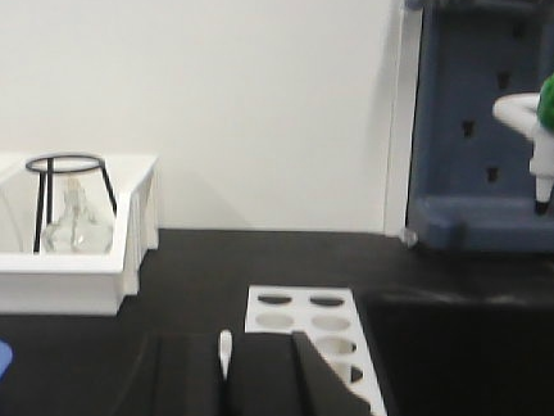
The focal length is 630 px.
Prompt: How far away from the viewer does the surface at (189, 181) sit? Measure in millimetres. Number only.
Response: 841

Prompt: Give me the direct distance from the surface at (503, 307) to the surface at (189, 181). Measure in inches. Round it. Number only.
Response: 16

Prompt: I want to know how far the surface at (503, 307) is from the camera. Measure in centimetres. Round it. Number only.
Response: 65

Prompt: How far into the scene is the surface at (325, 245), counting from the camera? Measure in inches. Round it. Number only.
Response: 32

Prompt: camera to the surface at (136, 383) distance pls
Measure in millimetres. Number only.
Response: 99

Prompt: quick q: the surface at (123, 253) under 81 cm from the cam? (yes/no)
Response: yes

